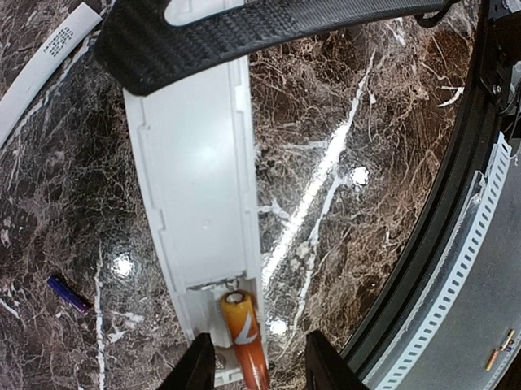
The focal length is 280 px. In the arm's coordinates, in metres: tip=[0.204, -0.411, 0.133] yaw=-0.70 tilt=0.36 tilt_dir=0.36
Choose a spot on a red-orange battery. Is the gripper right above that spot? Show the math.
Red-orange battery: at (238, 302)
Where the gripper would land: (260, 343)
Error right in the picture ≈ -0.008 m
Error up in the picture ≈ 0.021 m
Picture right, in the arm's axes = (cos(yaw), sin(yaw)) = (cos(-0.70), sin(-0.70)) = (0.765, -0.644)
Picture up, in the arm's axes = (-sin(yaw), cos(yaw)) = (0.644, 0.765)
Move = error right * picture right + error up * picture up = -0.008 * (0.765, -0.644) + 0.021 * (0.644, 0.765) = (0.007, 0.021) m
Target = tip + move = (0.204, -0.411) + (0.007, 0.021) = (0.211, -0.390) m
Distance to move = sqrt(0.007^2 + 0.021^2) = 0.022 m
Lined up (within 0.02 m)? 0.022 >= 0.02, so no
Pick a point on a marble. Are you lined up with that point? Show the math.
Marble: at (355, 105)
Where the gripper would land: (260, 343)
Error right in the picture ≈ 0.105 m
Error up in the picture ≈ 0.115 m
Picture right, in the arm's axes = (cos(yaw), sin(yaw)) = (cos(-0.70), sin(-0.70)) = (0.765, -0.644)
Picture up, in the arm's axes = (-sin(yaw), cos(yaw)) = (0.644, 0.765)
Move = error right * picture right + error up * picture up = 0.105 * (0.765, -0.644) + 0.115 * (0.644, 0.765) = (0.154, 0.020) m
Target = tip + move = (0.204, -0.411) + (0.154, 0.020) = (0.358, -0.391) m
Distance to move = sqrt(0.154^2 + 0.020^2) = 0.155 m
Lined up (within 0.02 m)? 0.155 >= 0.02, so no
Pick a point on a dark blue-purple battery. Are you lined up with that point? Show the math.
Dark blue-purple battery: at (54, 282)
Where the gripper would land: (260, 343)
Error right in the picture ≈ -0.146 m
Error up in the picture ≈ -0.020 m (measured parallel to the ground, though from here the point appears above the landing spot)
Picture right, in the arm's axes = (cos(yaw), sin(yaw)) = (cos(-0.70), sin(-0.70)) = (0.765, -0.644)
Picture up, in the arm's axes = (-sin(yaw), cos(yaw)) = (0.644, 0.765)
Move = error right * picture right + error up * picture up = -0.146 * (0.765, -0.644) + (-0.020) * (0.644, 0.765) = (-0.125, 0.079) m
Target = tip + move = (0.204, -0.411) + (-0.125, 0.079) = (0.079, -0.332) m
Distance to move = sqrt((-0.125)^2 + 0.079^2) = 0.148 m
Lined up (within 0.02 m)? 0.148 >= 0.02, so no
